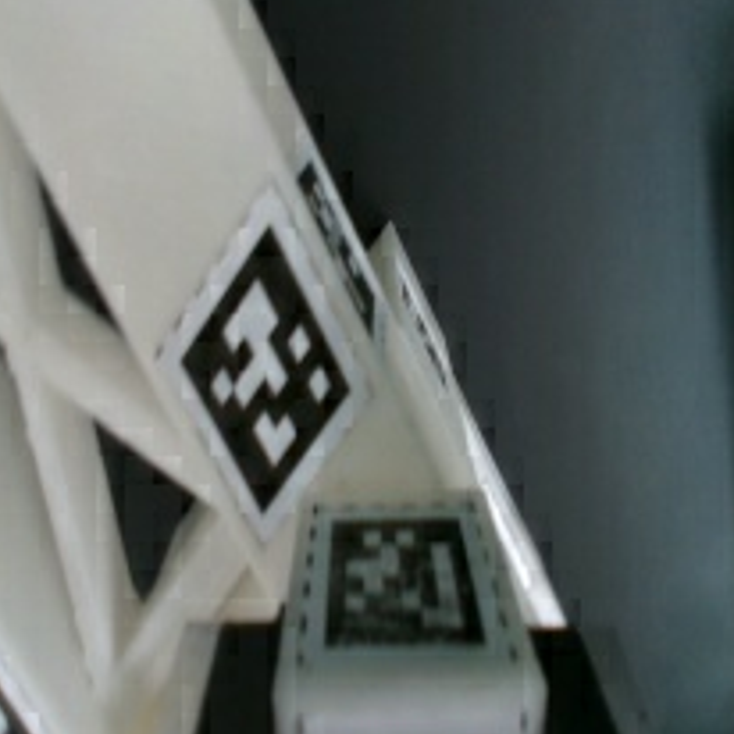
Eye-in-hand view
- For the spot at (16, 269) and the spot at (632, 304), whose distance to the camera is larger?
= spot at (632, 304)
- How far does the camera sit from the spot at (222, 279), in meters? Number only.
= 0.095
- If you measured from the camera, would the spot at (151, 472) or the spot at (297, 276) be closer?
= spot at (297, 276)
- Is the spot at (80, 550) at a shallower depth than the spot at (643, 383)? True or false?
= True
